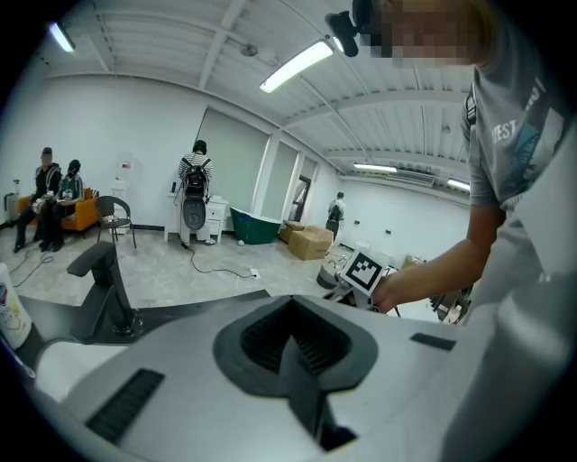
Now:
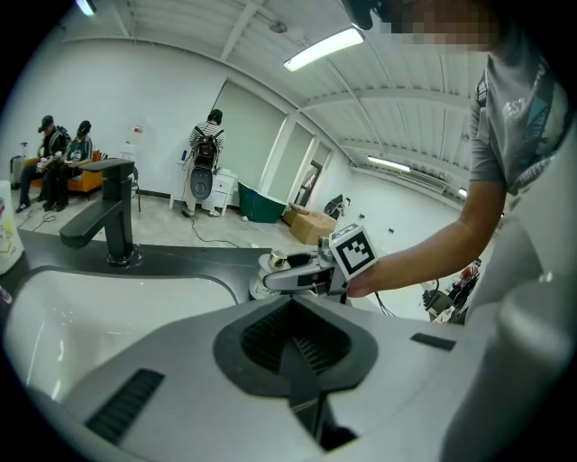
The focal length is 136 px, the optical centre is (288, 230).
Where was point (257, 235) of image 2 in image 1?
[255, 258]
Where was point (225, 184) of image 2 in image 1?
[218, 211]
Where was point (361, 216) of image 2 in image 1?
[357, 222]
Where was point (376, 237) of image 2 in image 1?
[375, 240]
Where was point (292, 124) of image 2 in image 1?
[276, 144]
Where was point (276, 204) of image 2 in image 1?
[270, 224]
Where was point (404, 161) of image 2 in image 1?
[389, 162]
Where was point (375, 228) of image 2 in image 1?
[372, 232]
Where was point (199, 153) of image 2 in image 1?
[189, 184]
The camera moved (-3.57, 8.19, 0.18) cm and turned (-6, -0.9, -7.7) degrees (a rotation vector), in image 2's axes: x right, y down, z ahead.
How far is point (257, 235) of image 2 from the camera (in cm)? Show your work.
Same point in image 1: (255, 258)
Lens distortion: small
Without the rotation = (255, 258) rotated by (6, 0.9, 7.7) degrees = (255, 239)
Disparity in y = 239 - 235 = 4 px, too small to triangulate
Depth by eye ≈ 219.5 cm
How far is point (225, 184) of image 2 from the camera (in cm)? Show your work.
Same point in image 1: (218, 211)
Lens distortion: too large to triangulate
Depth by eye ≈ 210.8 cm
